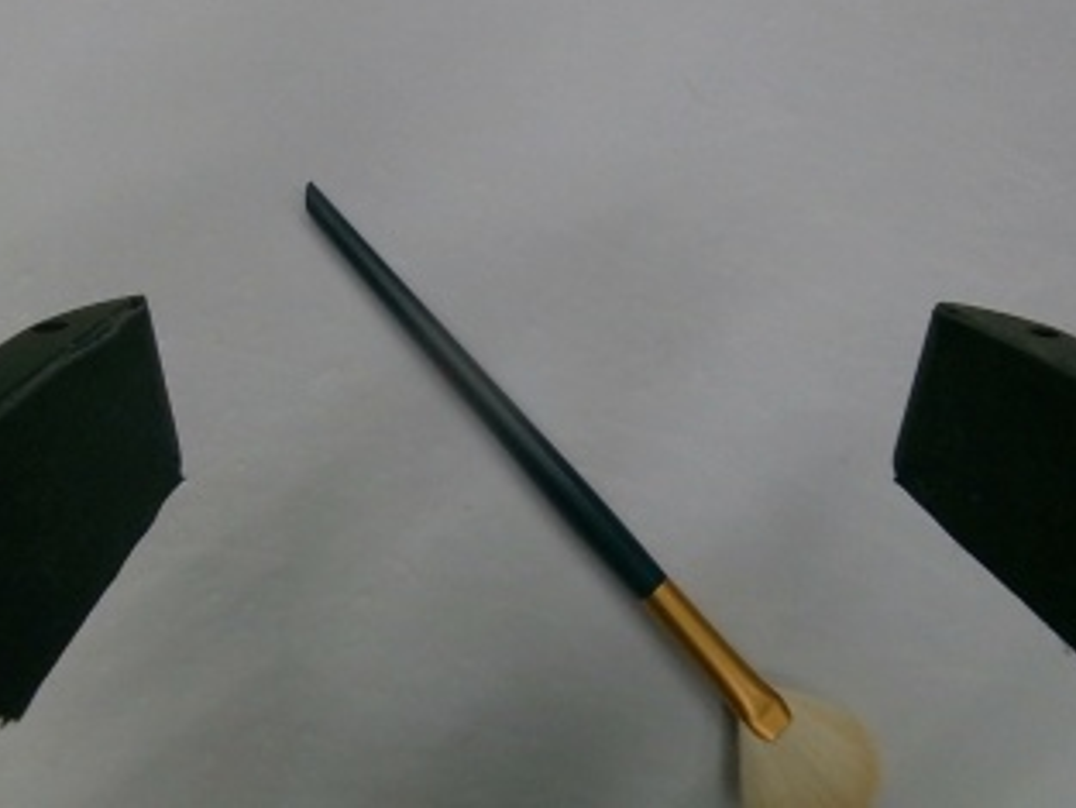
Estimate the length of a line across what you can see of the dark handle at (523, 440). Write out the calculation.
Actual span ≈ 11.0 cm
Opposite edges: (306, 192), (655, 590)
Span in pixels = √((655 − 306)² + (590 − 192)²) = 529 px
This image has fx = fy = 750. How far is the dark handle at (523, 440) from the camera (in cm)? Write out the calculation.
Depth = focal length × actual span / span in pixels = 750 × 11.0 / 529 = 15.6 cm
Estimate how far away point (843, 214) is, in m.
0.168
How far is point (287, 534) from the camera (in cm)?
14.8
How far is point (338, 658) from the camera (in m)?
0.145
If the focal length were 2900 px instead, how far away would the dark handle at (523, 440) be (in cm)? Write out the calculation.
Depth = focal length × actual span / span in pixels = 2900 × 11.0 / 529 = 60.3 cm
